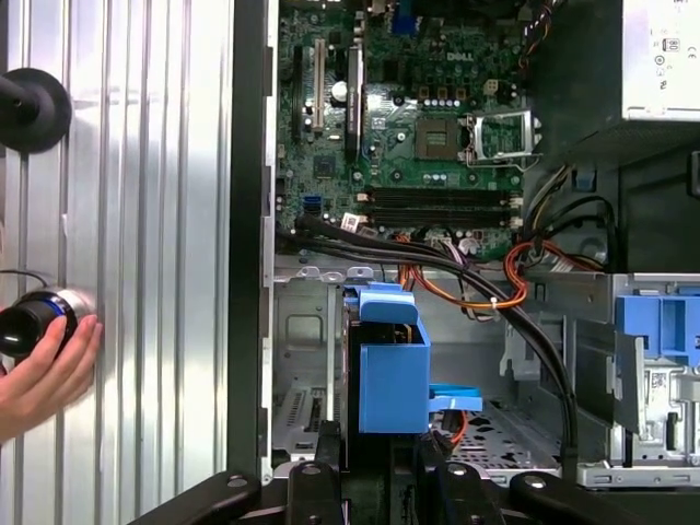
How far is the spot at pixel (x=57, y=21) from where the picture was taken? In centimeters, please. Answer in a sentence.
The spot at pixel (x=57, y=21) appears at a camera distance of 43.4cm.

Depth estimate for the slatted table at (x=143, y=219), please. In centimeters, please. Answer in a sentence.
As far as I can tell, the slatted table at (x=143, y=219) is 43.5cm from the camera.

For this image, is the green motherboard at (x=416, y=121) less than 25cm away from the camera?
no

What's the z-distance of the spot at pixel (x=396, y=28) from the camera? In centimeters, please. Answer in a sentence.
The range from the camera to the spot at pixel (x=396, y=28) is 42.2cm.

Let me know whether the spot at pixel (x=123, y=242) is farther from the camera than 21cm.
yes

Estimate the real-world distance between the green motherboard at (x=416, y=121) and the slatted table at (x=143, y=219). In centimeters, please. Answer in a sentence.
From the green motherboard at (x=416, y=121) to the slatted table at (x=143, y=219) it is 29.0cm.

